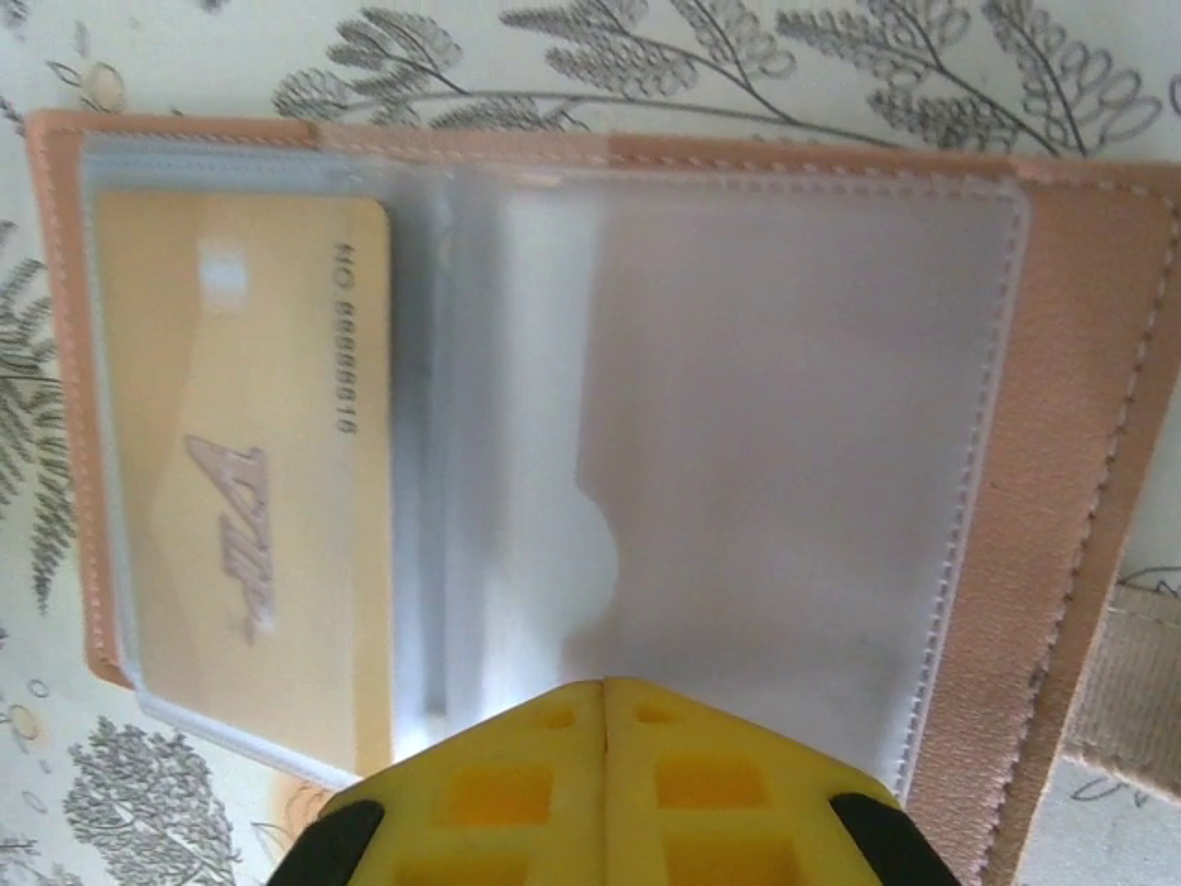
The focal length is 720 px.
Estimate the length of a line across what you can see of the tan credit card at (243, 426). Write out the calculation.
True span ≈ 8.6 cm
Edge pixels: (242, 194), (245, 731)
Span in pixels = √((245 − 242)² + (731 − 194)²) = 537 px
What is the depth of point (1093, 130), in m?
0.069
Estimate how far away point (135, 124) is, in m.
0.115
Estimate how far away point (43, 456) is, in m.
0.142
